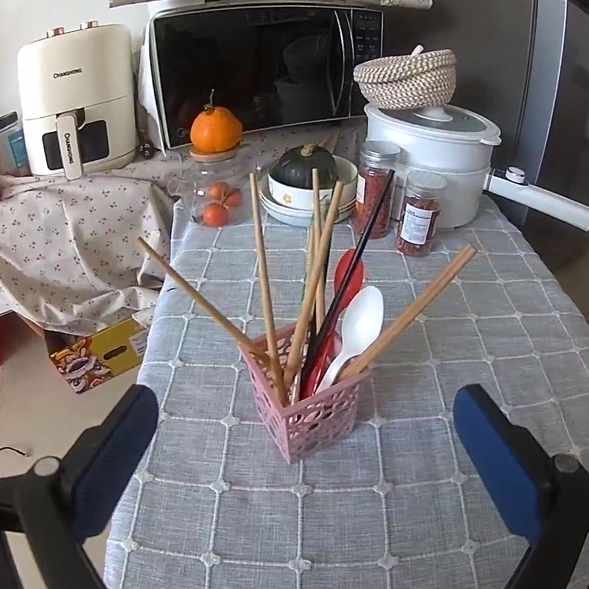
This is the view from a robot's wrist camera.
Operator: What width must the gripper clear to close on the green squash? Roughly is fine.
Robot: 4 in.
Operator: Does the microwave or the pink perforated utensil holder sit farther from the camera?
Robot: The microwave.
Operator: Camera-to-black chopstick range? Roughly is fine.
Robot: 11 in.
